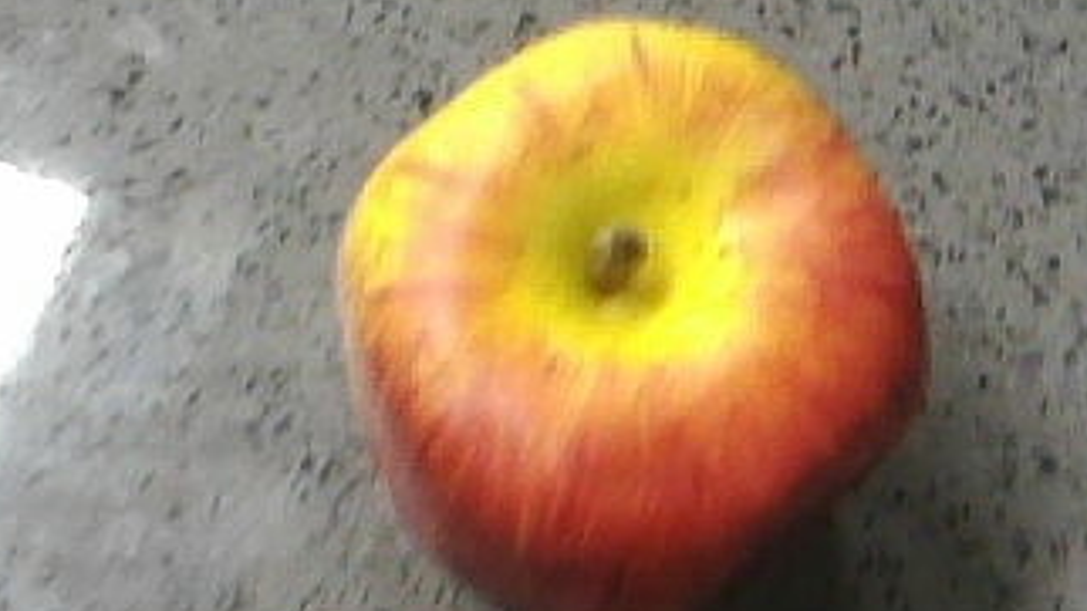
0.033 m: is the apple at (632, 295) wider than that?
yep

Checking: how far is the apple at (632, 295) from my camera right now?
Around 0.18 m.

